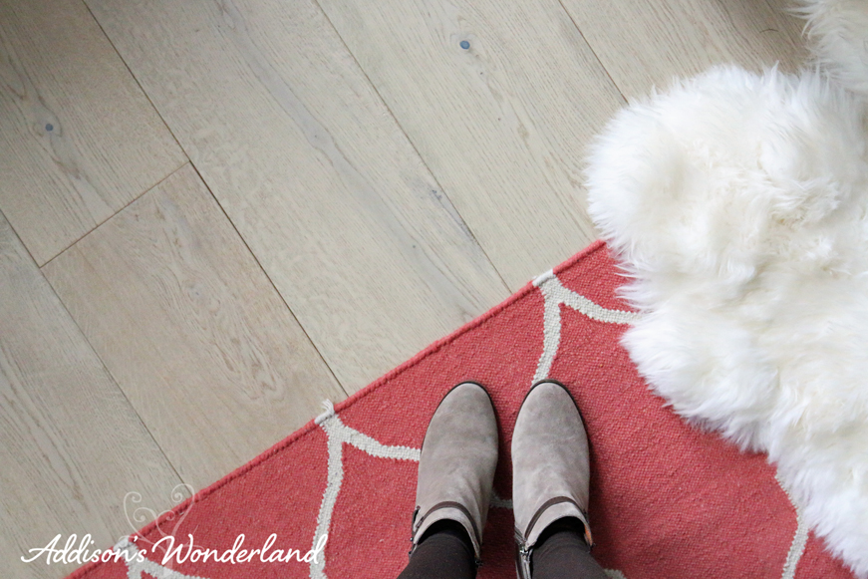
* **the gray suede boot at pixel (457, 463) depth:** 67.0 cm.
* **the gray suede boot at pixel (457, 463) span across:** 8.3 cm.
